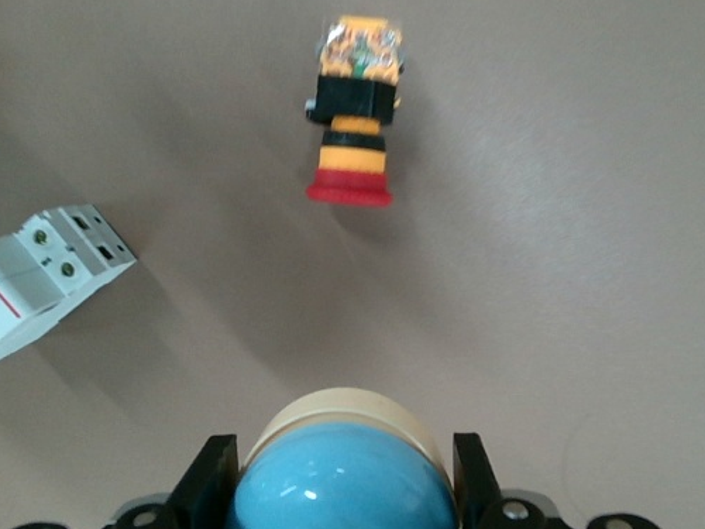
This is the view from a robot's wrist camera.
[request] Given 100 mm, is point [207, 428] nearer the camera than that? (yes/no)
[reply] no
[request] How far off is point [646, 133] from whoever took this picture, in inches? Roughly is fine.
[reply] 9 in
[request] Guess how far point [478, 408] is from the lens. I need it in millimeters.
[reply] 276 mm
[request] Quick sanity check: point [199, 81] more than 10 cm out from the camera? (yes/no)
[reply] yes
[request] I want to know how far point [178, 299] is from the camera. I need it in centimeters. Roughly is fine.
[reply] 28 cm
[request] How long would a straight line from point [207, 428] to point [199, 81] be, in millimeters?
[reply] 176 mm
